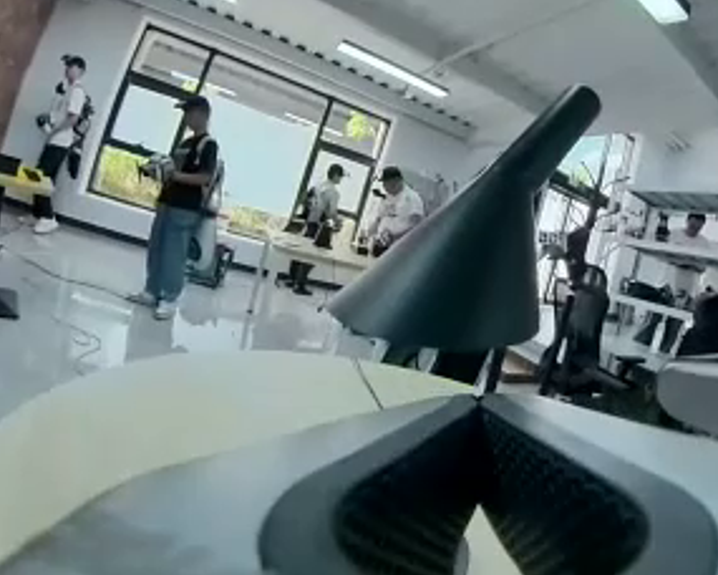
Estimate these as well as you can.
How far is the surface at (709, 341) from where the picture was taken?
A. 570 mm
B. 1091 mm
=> B. 1091 mm
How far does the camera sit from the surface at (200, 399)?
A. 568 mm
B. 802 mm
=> A. 568 mm
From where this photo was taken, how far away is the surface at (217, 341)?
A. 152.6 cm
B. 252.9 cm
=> B. 252.9 cm
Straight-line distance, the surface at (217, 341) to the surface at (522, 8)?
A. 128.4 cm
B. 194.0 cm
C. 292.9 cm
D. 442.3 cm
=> C. 292.9 cm
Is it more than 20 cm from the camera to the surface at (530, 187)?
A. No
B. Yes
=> B. Yes
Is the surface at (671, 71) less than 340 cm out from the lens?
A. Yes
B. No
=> A. Yes
